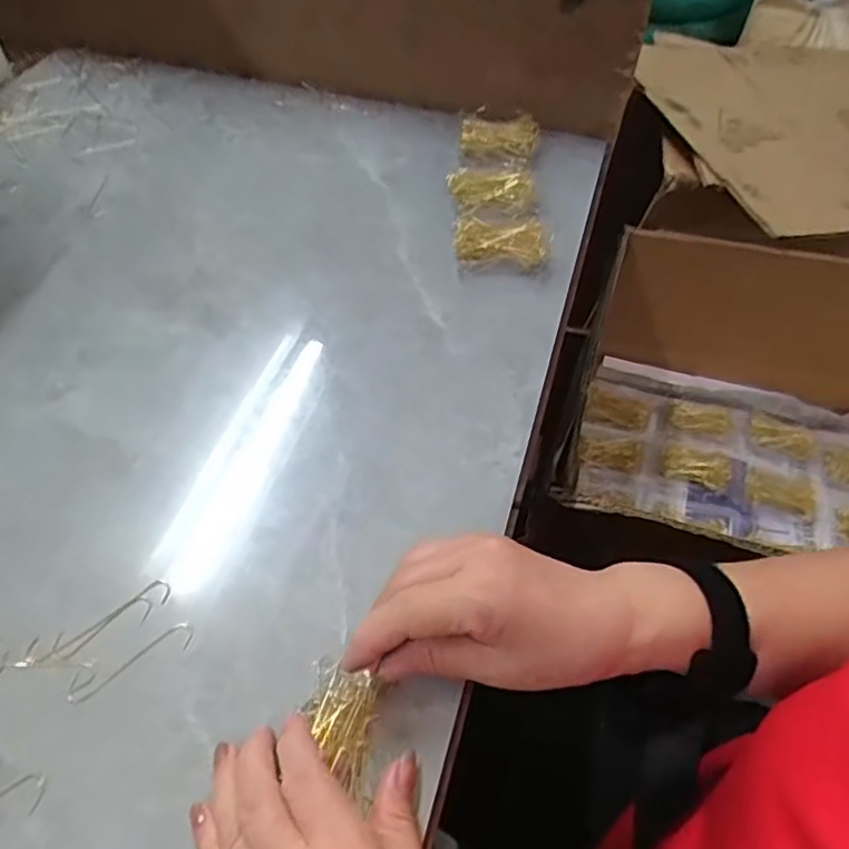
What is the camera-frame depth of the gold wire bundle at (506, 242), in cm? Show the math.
Edge pixels: (453, 240), (549, 244)
True size across the line of sight ≈ 7.3 cm
Size in the image = √((549 - 453)² + (244 - 240)²) = 96 px
Focal length ≈ 680 px
Distance from the camera = focal length × true size / size in the image = 680 × 7.3 / 96 = 51.7 cm
